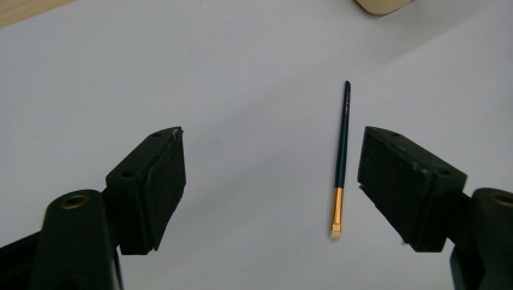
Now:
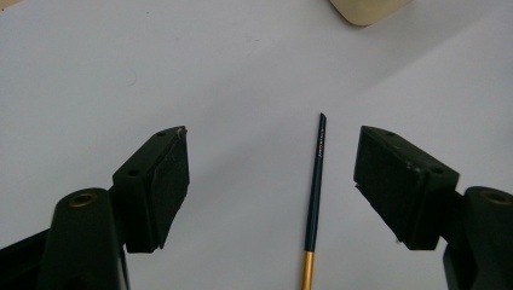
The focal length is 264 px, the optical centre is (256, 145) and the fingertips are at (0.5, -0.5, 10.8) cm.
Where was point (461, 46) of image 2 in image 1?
[463, 35]
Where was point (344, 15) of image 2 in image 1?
[363, 5]
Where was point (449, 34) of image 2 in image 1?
[453, 25]
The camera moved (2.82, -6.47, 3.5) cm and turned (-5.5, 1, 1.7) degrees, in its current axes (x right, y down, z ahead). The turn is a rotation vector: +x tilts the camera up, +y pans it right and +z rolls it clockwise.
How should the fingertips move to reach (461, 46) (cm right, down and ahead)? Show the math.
Same point in image 1: (463, 35)
Lens distortion: small
Corrected for the turn = (463, 35) rotated by (5.5, -1, -1.7) degrees = (461, -1)
Parallax in y = -1 - 46 = -47 px
Pixels from centre = -1 - 145 = -146 px
Depth = (focal length * move down - pixels from centre * move ahead) / parallax = (264 * (-6.47) - (-146) * 3.5) / (-47) = (-1708.08 - (-511)) / (-47) = -1197.08 / (-47) = 25.5 cm
Right of the camera ~ 20.1 cm
Down from the camera ~ -9.7 cm
From the fingertips = (right, down, depth) - fingertips = (20.1, -9.7, 25.5) - (0.5, -0.5, 10.8) = (19.6, -9.2, 14.7) cm
Would closing now pinch that exact spot? no
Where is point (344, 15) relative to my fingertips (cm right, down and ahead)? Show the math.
Same point in image 1: (363, 5)
Lens distortion: small
Corrected for the turn = (363, 5) rotated by (5.5, -1, -1.7) degrees = (359, -31)
Parallax in y = -31 - 15 = -46 px
Pixels from centre = -31 - 145 = -176 px
Depth = (focal length * move down - pixels from centre * move ahead) / parallax = (264 * (-6.47) - (-176) * 3.5) / (-46) = (-1708.08 - (-616)) / (-46) = -1092.08 / (-46) = 23.7 cm
Right of the camera = (x - centre x) * depth / focal length = (344 - 256) * 23.7 / 264 = 7.9 cm
Down from the camera = (y - centre y) * depth / focal length = (15 - 145) * 23.7 / 264 = -11.7 cm
From the fingertips = (right, down, depth) - fingertips = (7.9, -11.7, 23.7) - (0.5, -0.5, 10.8) = (7.4, -11.2, 12.9) cm
Would closing now pinch that exact spot? no
